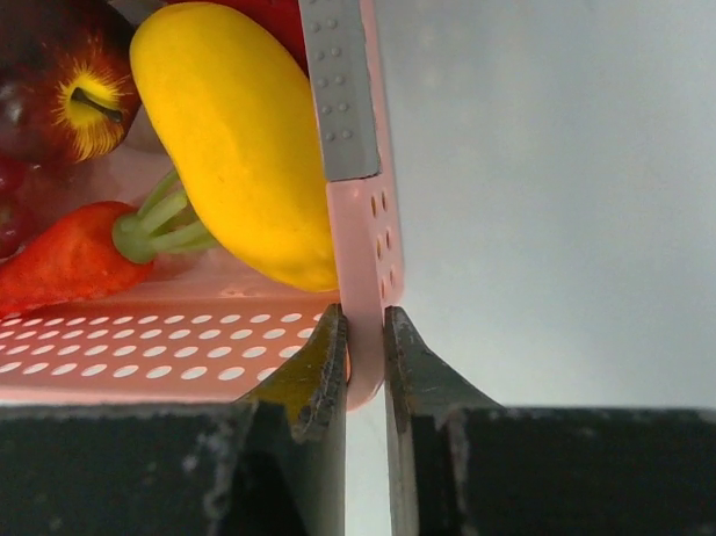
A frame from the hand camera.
Horizontally speaking, is the pink basket at (194, 335) right of the tool tip?
no
Is the food at (16, 42) left or right of the robot hand?
left
Is the gripper going to be short of the food at (16, 42) even after moving 4 centimetres in the direction it points?
yes
